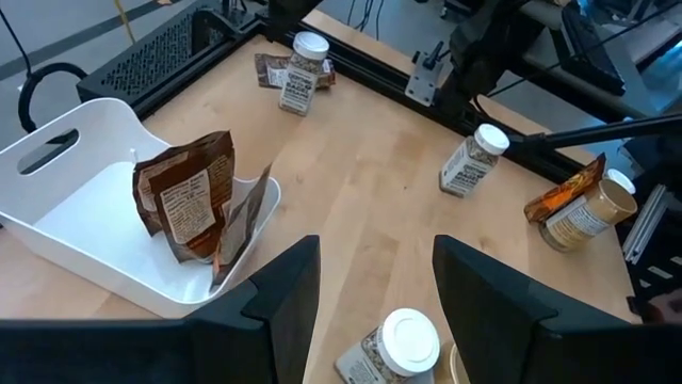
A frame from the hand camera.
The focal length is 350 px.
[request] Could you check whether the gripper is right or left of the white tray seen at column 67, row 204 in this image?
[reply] Right.
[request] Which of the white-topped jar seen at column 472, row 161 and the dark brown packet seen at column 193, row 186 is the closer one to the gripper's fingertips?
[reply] The dark brown packet.
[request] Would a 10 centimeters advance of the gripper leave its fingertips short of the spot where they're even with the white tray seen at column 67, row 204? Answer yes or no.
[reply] Yes.
